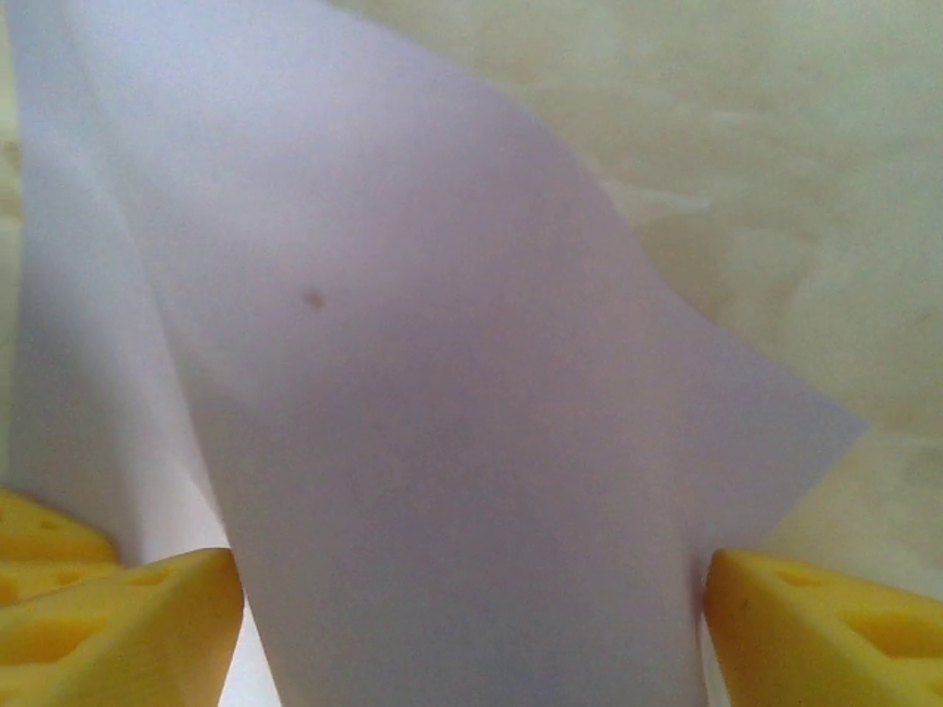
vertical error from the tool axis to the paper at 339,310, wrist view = 0.036m up
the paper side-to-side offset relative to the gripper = 0.024m left
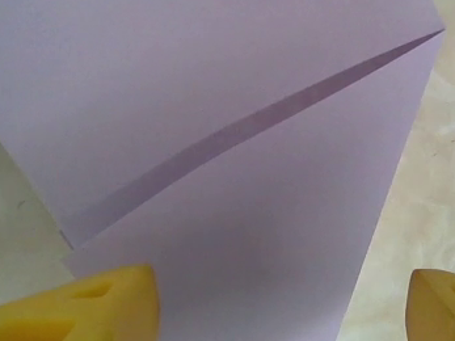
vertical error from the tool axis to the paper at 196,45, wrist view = 0.033m up
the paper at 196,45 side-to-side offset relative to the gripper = 0.020m left
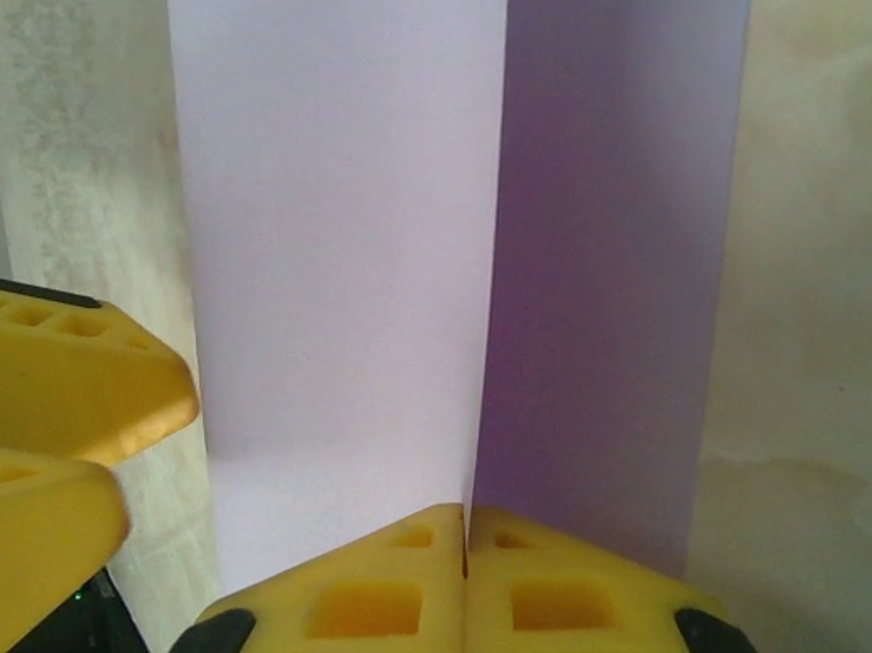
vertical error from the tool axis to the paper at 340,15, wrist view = 0.066m up
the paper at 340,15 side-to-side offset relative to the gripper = 0.020m left
